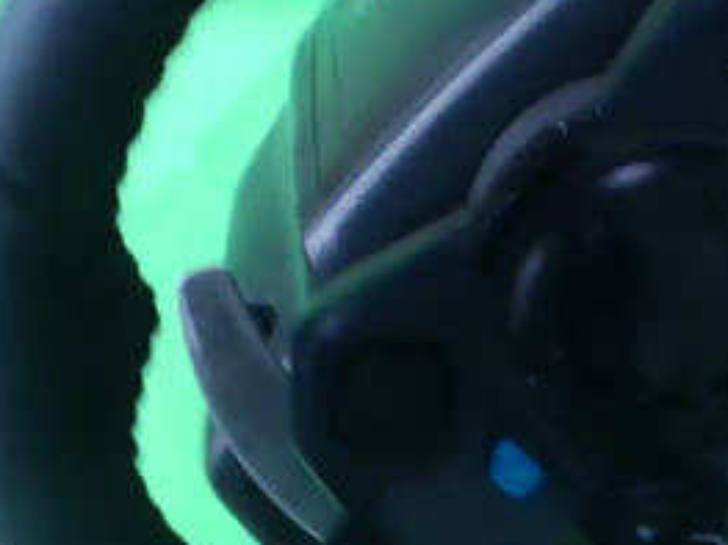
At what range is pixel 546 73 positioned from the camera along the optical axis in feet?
0.952

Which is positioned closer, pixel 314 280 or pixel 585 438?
pixel 585 438

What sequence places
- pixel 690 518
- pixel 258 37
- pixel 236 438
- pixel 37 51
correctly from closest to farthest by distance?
pixel 37 51
pixel 690 518
pixel 236 438
pixel 258 37

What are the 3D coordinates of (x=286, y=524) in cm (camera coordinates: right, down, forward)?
(-1.9, 6.3, 32.2)

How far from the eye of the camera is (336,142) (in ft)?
1.086

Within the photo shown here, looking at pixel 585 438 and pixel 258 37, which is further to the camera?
pixel 258 37

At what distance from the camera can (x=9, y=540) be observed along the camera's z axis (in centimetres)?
23.5

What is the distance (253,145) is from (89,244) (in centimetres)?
29.1

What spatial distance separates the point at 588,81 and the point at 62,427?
13.1cm

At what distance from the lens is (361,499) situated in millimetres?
263

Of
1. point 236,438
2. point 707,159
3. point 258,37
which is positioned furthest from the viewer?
point 258,37

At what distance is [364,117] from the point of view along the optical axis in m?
0.325

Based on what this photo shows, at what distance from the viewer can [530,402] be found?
0.839 ft

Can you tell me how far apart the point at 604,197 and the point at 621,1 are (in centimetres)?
7.0

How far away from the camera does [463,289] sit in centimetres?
24.8

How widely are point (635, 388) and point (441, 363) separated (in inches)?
1.59

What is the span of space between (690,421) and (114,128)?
0.130m

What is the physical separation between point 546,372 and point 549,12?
8.9cm

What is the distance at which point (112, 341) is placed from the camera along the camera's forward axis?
0.231 m

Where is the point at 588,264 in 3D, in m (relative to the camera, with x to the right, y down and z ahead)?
(0.044, -0.002, 0.242)

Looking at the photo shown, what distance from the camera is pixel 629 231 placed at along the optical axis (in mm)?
239

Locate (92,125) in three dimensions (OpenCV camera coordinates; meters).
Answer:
(-0.044, -0.024, 0.211)

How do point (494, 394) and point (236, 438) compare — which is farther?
point (236, 438)
